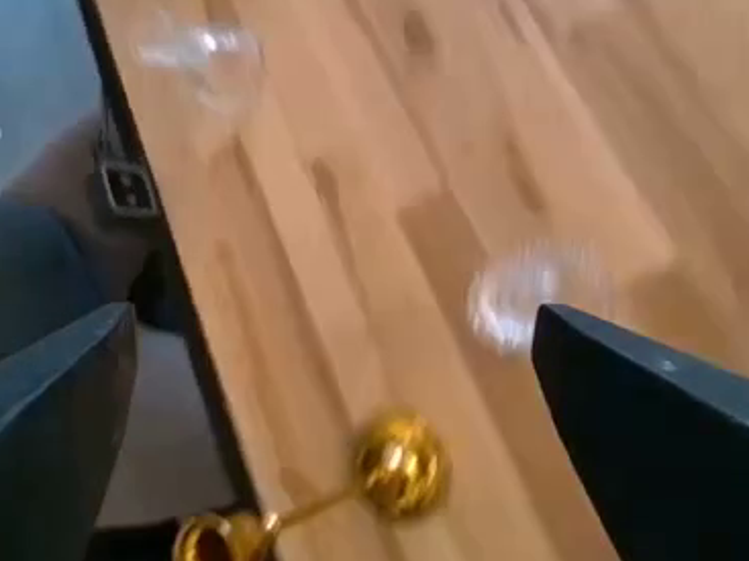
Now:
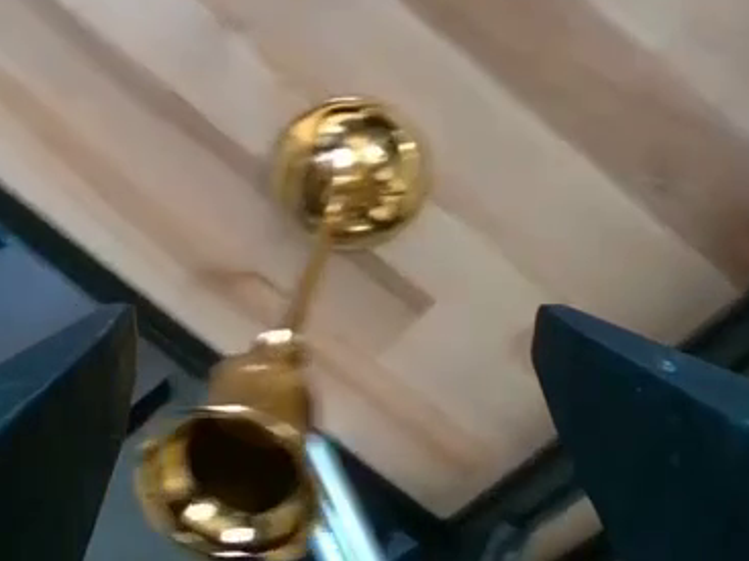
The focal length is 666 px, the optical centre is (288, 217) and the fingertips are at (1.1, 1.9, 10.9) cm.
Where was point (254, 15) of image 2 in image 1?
[390, 343]
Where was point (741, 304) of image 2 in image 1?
out of view
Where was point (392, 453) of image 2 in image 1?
out of view
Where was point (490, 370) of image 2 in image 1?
out of view
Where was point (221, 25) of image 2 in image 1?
[371, 339]
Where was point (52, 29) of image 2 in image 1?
[284, 289]
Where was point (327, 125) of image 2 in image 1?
[397, 428]
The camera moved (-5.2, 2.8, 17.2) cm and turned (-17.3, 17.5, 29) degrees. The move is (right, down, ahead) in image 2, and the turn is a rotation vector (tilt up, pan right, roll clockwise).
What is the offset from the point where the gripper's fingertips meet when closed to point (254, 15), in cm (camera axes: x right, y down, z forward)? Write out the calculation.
Same point in image 1: (390, 343)
Lens distortion: small
With the camera's turn undone = (390, 343) rotated by (17.3, -17.5, -29) degrees = (190, 133)
Parallax in y = 133 − 15 = 118 px
Pixels from centre = 133 − 217 = -84 px
Depth = (focal length × move down − pixels from centre × move ahead) / parallax = (666 × 2.8 − (-84) × 17.2) / 118 = (1864.8 − (-1444.8)) / 118 = 3309.6 / 118 = 28.0 cm
Right of the camera = (x − centre x) × depth / focal length = (254 − 288) × 28.0 / 666 = -1.4 cm
Down from the camera = (y − centre y) × depth / focal length = (15 − 217) × 28.0 / 666 = -8.5 cm
From the fingertips = (right, down, depth) − fingertips = (-1.4, -8.5, 28.0) − (1.1, 1.9, 10.9) = (-2.5, -10.4, 17.1) cm
Is that point where the fingertips would close? no
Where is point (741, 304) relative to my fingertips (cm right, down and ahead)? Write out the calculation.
Same point in image 1: out of view, so can't triangulate
Depth ≈ 28.0 cm
Right of the camera ≈ 19.3 cm
Down from the camera ≈ 3.7 cm
From the fingertips = (right, down, depth) − fingertips = (19.3, 3.7, 28.0) − (1.1, 1.9, 10.9) = (18.2, 1.8, 17.1) cm
Is that point where the fingertips would close? no
